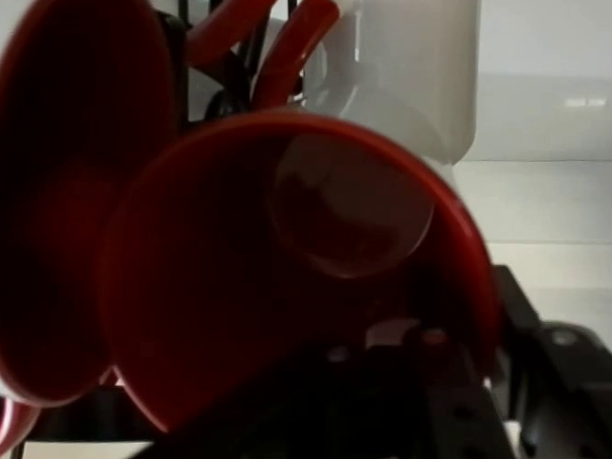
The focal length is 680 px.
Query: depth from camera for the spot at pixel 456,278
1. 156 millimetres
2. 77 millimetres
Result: 1
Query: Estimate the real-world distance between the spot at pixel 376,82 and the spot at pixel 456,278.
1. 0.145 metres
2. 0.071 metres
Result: 1
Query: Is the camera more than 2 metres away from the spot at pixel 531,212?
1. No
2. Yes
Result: 1
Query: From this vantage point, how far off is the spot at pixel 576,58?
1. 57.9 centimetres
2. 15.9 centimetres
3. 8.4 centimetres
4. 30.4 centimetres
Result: 1
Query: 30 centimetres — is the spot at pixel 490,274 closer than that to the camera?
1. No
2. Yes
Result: 2
